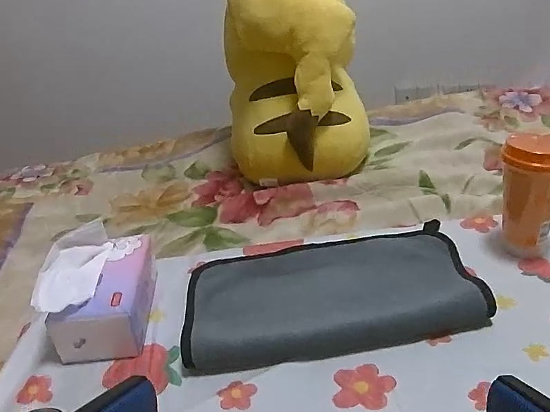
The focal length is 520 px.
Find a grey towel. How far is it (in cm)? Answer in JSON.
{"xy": [307, 302], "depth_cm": 51.3}
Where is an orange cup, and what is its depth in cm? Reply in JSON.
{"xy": [537, 162], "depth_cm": 51.7}
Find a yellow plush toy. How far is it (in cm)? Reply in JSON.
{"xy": [299, 119], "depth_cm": 75.4}
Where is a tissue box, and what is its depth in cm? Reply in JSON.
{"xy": [107, 327], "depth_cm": 45.2}
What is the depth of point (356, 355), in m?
0.466
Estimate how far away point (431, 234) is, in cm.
62.1
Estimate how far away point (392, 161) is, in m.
0.883
